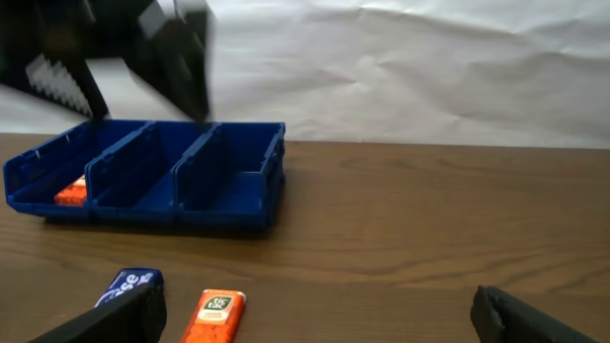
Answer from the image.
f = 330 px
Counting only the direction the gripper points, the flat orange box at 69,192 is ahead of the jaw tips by 0.254 meters.
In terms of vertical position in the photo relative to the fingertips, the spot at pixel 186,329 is further down.
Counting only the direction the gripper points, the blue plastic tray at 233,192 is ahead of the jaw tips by 0.319 meters.
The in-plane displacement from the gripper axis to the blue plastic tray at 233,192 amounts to 0.128 meters left and 0.150 meters down.
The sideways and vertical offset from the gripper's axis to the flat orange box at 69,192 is 0.299 meters left and 0.115 meters down.
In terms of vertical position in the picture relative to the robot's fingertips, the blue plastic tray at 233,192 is further up.
